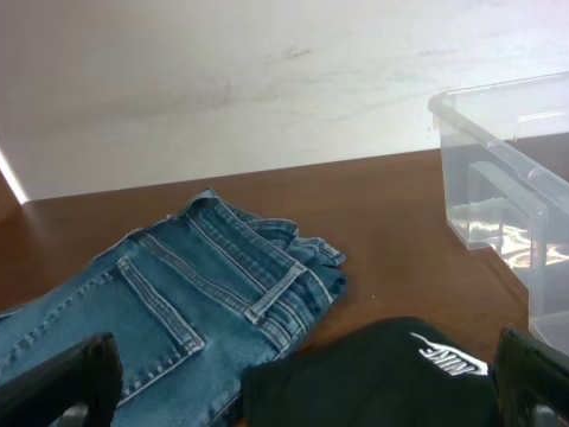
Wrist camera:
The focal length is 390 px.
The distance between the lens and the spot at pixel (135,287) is 13.8 inches.
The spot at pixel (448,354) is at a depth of 8.7 inches.
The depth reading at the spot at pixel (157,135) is 25.4 inches.
